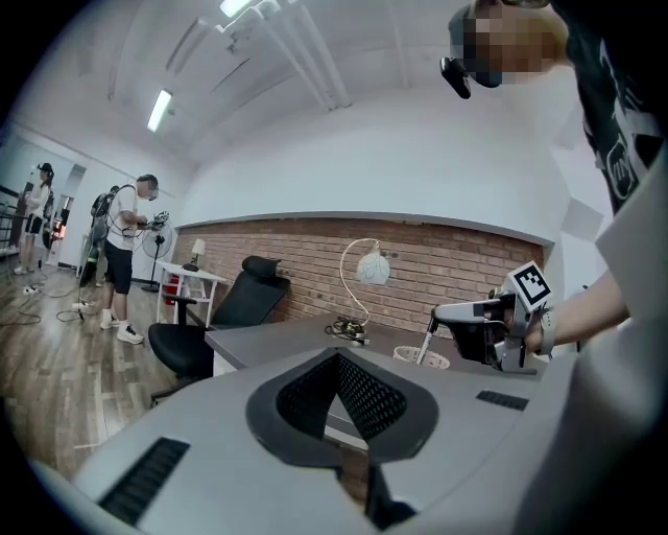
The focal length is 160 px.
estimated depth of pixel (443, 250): 0.871 meters
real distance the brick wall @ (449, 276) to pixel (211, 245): 2.652 meters
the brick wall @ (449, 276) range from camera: 0.833 meters
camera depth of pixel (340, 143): 1.166 meters
